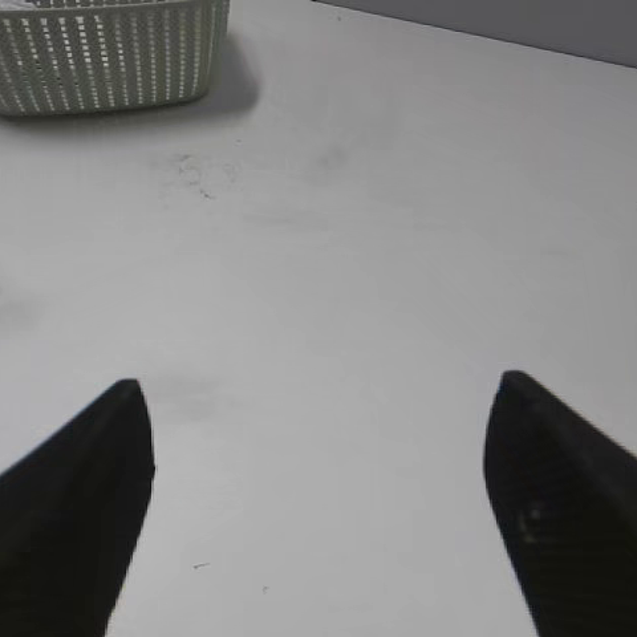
Input: How far is the basket near [90, 60] from the end of the gripper fingers (millimeters)?
Output: 409 mm
